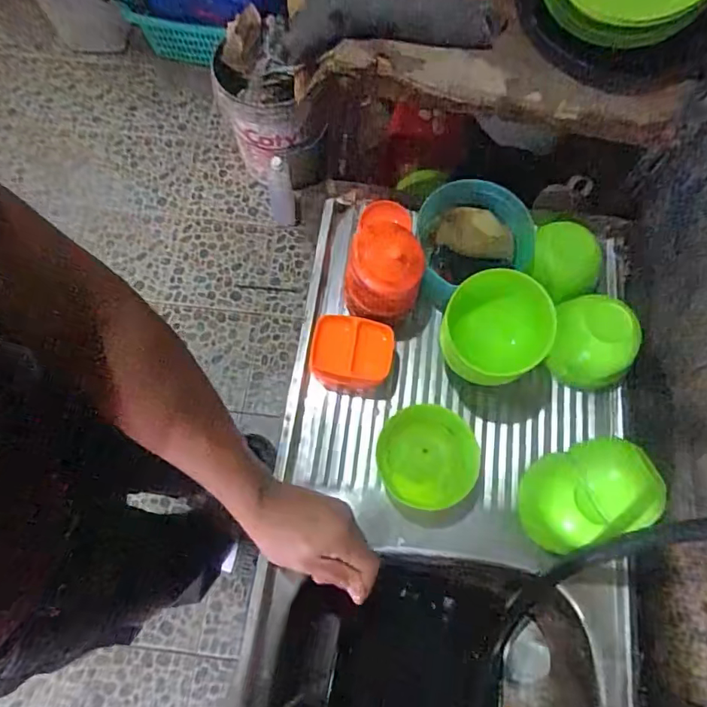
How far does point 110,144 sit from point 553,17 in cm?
159.0

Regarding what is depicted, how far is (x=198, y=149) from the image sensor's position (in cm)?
165.2

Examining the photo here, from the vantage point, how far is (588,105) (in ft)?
1.81

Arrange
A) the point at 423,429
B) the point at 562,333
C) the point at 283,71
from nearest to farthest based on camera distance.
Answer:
the point at 423,429 < the point at 562,333 < the point at 283,71

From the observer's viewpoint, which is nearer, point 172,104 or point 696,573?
point 696,573

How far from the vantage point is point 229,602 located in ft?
4.07

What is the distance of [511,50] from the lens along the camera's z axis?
1.807 feet

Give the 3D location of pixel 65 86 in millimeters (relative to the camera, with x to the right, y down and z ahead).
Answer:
(-983, -911, 1756)

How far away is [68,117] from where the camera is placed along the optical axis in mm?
1732

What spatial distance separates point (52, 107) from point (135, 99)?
29.5 centimetres

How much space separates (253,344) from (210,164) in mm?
632

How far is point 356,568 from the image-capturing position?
480 mm

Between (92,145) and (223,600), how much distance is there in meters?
1.48

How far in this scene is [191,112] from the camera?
1730mm

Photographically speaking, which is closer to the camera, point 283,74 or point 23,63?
point 283,74

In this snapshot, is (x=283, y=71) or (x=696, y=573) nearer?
(x=696, y=573)

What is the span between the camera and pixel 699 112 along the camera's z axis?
534 mm

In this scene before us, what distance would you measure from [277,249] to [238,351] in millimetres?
335

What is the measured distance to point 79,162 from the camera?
5.570 feet

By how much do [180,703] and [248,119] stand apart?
1430mm

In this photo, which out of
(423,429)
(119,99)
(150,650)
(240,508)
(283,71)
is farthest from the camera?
(119,99)

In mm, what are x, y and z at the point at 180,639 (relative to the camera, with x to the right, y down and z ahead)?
(-408, 677, 1216)

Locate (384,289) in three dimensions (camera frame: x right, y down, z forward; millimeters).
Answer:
(35, -72, 572)
